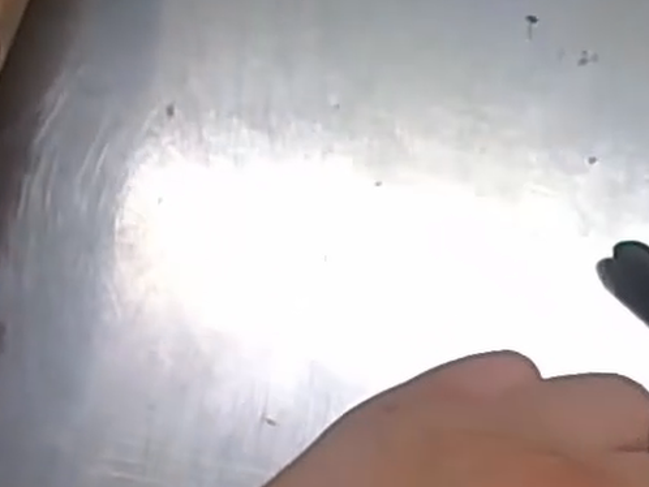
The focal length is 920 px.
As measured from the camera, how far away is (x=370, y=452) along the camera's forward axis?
0.18m

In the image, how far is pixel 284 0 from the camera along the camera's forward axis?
372 mm

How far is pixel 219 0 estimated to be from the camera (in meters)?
0.35

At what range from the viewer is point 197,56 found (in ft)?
1.13

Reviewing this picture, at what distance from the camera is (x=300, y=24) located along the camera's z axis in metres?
0.38

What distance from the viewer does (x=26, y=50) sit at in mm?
266

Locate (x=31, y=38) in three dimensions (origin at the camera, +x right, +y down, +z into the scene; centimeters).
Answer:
(-8.7, -6.1, 26.7)

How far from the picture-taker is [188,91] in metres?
0.34

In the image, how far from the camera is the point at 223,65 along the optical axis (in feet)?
1.17

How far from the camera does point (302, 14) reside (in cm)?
38.0
